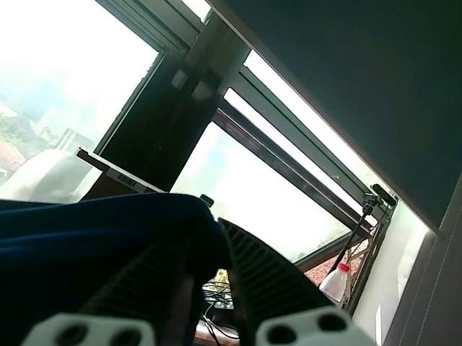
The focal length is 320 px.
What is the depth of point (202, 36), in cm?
68.3
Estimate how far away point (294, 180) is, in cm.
101.1
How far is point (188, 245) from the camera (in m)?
0.12
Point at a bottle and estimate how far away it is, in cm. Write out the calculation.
Location: (333, 286)
Edges: (328, 274), (345, 287)
Apparent span = √((345 - 328)² + (287 - 274)²) = 21 px
Real span ≈ 5.7 cm
Distance from the camera = focal length · real span / apparent span = 320 · 5.7 / 21 = 86.9 cm
